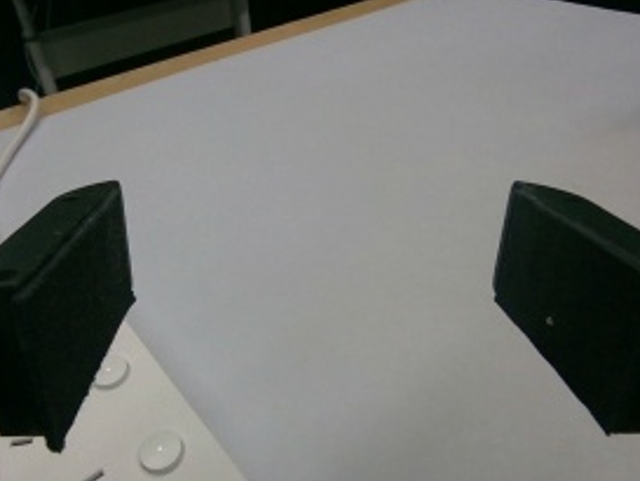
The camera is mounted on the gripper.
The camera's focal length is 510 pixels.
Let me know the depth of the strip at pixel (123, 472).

16.3 cm

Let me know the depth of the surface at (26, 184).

36.0 cm

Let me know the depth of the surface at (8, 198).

34.6 cm

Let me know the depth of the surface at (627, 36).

54.3 cm

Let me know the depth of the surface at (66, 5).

166.0 cm

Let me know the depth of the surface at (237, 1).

183.7 cm

